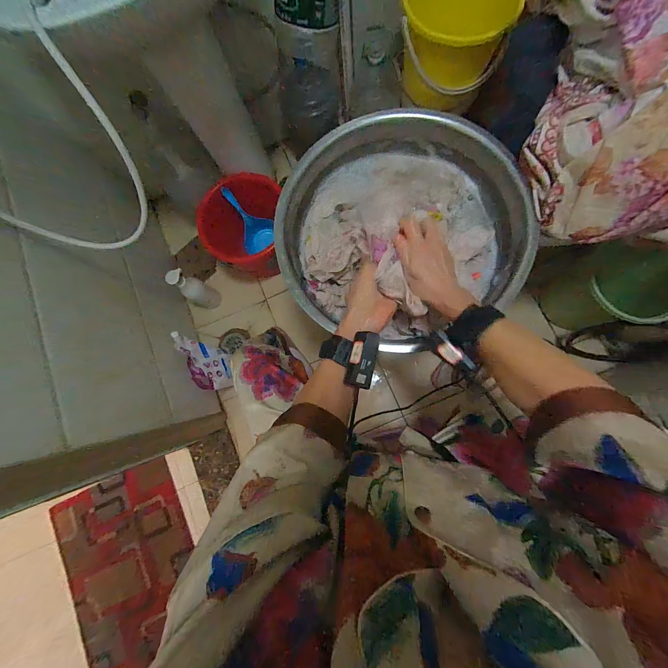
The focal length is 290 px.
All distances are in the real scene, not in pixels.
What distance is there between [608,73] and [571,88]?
49 mm

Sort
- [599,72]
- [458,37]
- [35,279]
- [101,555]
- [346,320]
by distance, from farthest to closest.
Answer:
1. [101,555]
2. [458,37]
3. [35,279]
4. [599,72]
5. [346,320]

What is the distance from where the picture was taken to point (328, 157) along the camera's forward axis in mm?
586

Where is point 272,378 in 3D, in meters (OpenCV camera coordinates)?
(-0.120, 0.087, 0.570)

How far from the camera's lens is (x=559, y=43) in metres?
0.55

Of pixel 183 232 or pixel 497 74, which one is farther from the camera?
pixel 183 232

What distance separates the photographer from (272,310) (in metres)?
1.15

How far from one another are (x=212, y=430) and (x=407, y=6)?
137.1cm

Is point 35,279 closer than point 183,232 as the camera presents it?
Yes

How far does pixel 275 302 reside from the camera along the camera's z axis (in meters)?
1.16

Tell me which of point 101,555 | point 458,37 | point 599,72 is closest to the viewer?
point 599,72

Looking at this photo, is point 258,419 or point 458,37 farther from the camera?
point 458,37

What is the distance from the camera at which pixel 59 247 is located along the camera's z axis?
2.154 feet

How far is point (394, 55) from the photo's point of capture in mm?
929

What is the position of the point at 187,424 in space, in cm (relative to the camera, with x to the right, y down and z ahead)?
(-48.0, 29.5, 95.1)

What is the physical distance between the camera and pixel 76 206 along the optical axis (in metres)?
0.81

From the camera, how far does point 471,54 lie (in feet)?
2.57

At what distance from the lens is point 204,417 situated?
1.02 metres

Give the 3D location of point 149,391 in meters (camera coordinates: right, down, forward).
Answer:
(-0.519, 0.163, 0.817)

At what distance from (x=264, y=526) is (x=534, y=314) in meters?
1.18

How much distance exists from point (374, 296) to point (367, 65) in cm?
98.3

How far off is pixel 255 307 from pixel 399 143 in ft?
2.54

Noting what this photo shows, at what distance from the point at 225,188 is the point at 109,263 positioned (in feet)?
1.39
